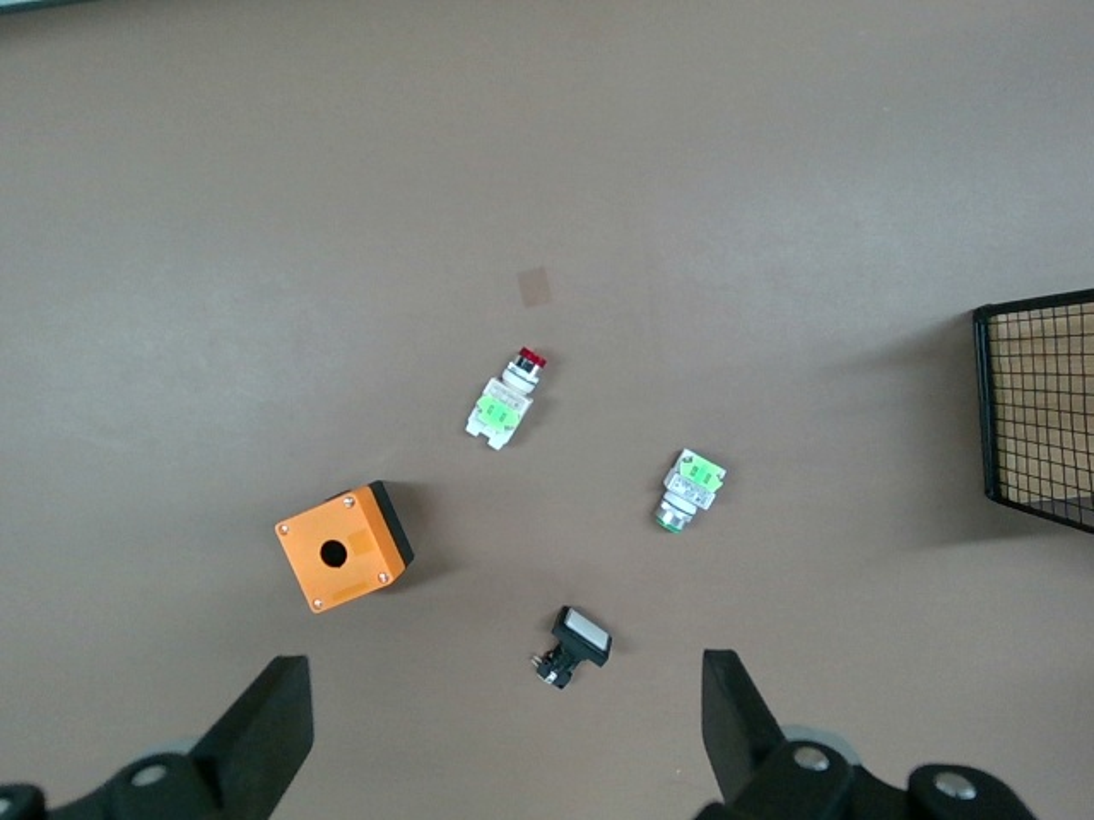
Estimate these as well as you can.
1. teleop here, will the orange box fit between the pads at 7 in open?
Yes
